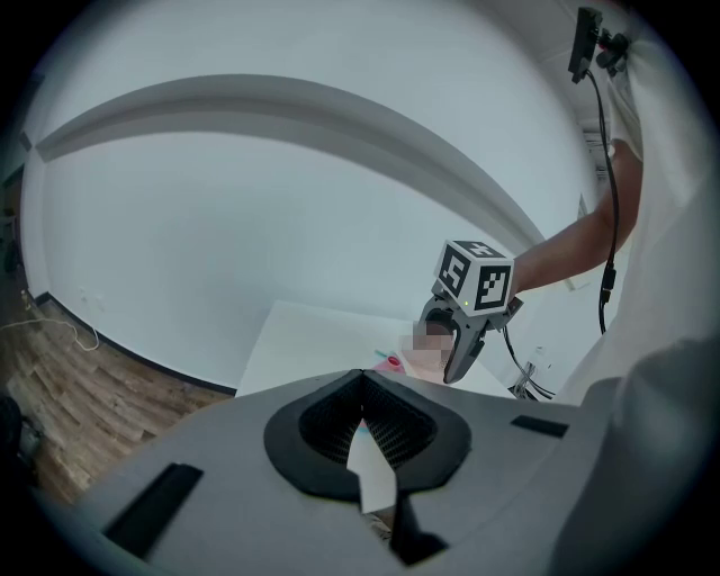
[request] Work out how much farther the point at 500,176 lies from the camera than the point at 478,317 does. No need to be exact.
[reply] Around 31 cm.
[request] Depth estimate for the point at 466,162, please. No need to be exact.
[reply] Around 50 cm.
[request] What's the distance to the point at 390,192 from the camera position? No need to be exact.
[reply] Around 61 cm.
